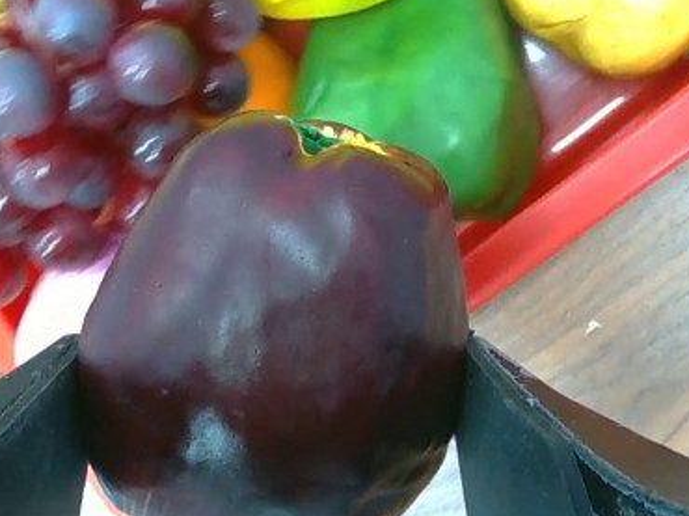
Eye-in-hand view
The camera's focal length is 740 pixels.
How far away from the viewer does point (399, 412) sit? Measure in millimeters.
Around 121 mm.
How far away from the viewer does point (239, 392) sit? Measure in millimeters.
Around 113 mm.
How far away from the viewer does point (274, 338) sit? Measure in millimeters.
Around 113 mm.
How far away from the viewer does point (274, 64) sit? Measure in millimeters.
Around 232 mm.
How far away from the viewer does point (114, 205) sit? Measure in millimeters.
Around 200 mm.
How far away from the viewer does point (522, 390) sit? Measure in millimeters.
Around 114 mm.
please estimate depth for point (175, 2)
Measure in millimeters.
The camera is 178 mm from point (175, 2).
